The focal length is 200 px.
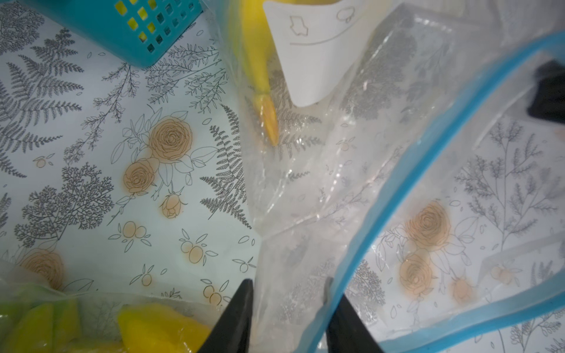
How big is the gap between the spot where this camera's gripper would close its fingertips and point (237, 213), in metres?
0.088

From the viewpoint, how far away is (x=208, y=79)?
0.629 feet

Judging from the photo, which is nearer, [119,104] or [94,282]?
[94,282]

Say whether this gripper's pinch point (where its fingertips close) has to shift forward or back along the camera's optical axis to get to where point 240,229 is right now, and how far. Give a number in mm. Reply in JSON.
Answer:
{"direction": "forward", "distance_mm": 74}

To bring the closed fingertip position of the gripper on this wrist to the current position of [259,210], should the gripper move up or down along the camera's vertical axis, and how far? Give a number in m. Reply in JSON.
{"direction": "up", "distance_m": 0.022}

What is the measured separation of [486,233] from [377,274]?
0.101 metres

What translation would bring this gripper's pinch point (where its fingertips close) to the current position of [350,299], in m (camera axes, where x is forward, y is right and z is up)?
(0.065, 0.052, -0.043)

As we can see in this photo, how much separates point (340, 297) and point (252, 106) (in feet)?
0.500

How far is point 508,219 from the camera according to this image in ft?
0.559

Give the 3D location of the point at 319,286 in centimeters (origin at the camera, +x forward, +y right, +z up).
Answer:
(16.0, 2.7, -8.4)

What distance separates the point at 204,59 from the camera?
195mm

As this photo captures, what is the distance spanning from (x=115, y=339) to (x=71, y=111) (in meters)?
0.192

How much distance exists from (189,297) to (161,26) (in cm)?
21.3

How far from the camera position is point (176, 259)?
0.165 meters

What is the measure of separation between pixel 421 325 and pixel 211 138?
0.746 ft

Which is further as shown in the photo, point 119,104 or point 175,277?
point 119,104

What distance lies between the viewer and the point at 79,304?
15.9 centimetres

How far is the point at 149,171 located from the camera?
0.177m

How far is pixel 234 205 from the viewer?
0.564 ft

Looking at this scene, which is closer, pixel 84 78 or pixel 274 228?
pixel 274 228

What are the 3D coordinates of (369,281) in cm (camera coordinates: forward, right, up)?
(16.2, 6.8, -8.1)

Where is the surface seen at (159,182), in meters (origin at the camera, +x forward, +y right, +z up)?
(0.176, -0.112, -0.006)

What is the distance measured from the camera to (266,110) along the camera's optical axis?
172 millimetres

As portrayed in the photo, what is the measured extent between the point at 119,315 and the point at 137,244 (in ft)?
0.155

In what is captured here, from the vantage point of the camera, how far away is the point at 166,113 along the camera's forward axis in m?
0.186
